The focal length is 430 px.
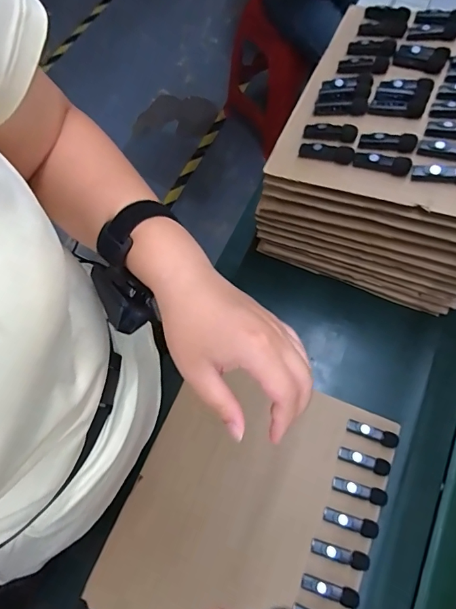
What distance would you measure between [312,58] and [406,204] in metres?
0.931

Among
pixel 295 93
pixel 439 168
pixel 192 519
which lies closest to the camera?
pixel 439 168

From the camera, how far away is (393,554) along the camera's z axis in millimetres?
554

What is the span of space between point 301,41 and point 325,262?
915 mm

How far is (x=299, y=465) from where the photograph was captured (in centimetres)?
55.5

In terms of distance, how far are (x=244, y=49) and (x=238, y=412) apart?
173.3cm

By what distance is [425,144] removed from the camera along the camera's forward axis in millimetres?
486

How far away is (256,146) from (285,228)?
1.177m

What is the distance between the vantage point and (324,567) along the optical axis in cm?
49.9

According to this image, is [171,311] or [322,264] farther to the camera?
[322,264]

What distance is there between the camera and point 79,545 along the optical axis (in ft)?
1.731

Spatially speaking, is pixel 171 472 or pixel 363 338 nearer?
pixel 171 472

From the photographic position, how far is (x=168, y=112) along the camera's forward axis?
187.4 cm

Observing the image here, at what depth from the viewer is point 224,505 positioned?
0.540 meters

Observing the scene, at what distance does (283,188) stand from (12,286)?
0.387m

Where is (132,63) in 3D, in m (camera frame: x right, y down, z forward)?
(-0.454, -1.143, 2.024)

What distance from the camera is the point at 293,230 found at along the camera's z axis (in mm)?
599

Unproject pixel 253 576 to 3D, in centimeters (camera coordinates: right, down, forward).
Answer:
(3.0, 32.0, 50.1)

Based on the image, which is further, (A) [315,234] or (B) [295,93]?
(B) [295,93]

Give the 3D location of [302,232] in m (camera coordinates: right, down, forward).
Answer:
(0.104, -0.100, 0.595)

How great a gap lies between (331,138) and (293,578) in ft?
1.729

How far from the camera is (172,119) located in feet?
6.053

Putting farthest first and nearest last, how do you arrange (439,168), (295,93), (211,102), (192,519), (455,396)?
(211,102), (295,93), (455,396), (192,519), (439,168)
